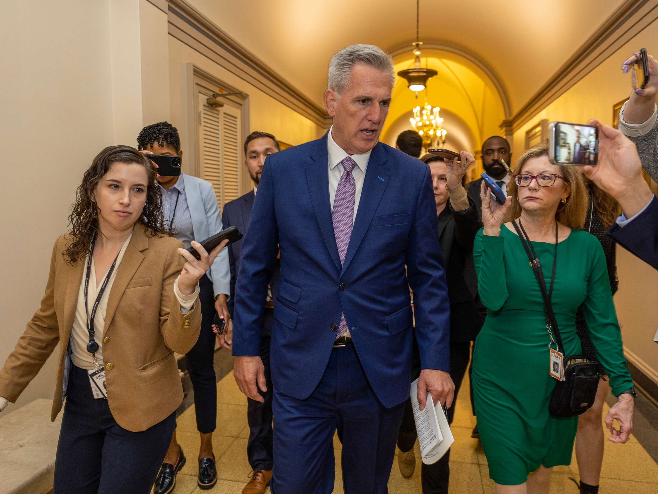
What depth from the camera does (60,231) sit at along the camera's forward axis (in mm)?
3495

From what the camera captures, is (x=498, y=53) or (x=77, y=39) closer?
(x=77, y=39)

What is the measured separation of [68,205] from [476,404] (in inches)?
121

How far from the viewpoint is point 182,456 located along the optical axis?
3080mm

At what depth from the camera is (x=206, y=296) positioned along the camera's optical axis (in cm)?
300

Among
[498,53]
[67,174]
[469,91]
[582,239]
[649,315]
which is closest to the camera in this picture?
[582,239]

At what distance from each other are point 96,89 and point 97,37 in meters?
0.41

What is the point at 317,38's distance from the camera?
27.4 ft

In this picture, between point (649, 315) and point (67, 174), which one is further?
point (649, 315)

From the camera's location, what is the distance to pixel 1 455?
2395 mm

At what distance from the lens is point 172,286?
71.0 inches

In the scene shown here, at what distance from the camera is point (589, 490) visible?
7.92ft

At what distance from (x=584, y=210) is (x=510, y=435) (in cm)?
100

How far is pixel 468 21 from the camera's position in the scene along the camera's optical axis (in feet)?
30.5

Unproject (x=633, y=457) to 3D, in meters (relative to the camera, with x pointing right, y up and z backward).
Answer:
(2.02, -1.40, -3.25)

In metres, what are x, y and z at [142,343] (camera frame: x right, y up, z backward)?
(-0.66, -0.34, -1.74)

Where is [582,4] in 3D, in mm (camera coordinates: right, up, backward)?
(3077, 2942, -5948)

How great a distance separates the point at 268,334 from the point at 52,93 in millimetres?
2317

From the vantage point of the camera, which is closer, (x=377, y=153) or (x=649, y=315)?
(x=377, y=153)

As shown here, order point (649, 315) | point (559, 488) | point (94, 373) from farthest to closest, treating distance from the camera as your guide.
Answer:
point (649, 315), point (559, 488), point (94, 373)

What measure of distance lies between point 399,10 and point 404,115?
1269 centimetres

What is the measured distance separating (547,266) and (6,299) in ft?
10.1

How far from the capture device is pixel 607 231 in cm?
111
